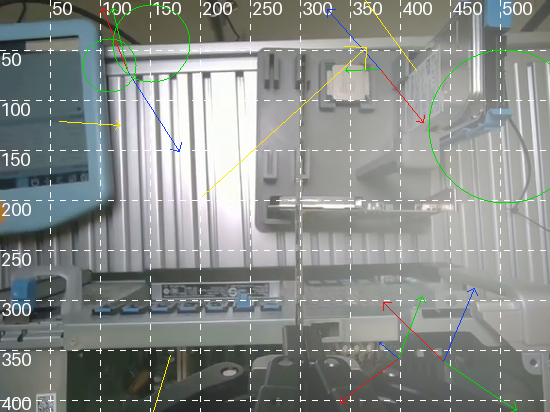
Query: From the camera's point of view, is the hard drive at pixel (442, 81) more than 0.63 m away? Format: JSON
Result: {"value": false}
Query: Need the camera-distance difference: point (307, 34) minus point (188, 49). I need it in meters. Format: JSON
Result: {"value_m": 0.880}
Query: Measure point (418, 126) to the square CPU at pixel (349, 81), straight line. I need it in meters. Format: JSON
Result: {"value_m": 0.098}
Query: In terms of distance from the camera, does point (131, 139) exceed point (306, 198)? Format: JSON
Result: {"value": true}
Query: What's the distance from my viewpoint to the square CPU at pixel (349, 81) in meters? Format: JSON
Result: {"value_m": 0.385}
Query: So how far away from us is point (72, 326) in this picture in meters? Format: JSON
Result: {"value_m": 0.221}
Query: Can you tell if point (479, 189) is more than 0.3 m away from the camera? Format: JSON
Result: {"value": true}
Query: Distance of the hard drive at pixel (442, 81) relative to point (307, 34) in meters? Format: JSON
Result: {"value_m": 1.133}
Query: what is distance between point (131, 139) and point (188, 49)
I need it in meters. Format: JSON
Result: {"value_m": 0.128}
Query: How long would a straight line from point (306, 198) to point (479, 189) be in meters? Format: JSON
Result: {"value_m": 0.238}
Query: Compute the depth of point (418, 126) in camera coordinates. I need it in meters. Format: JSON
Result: {"value_m": 0.341}
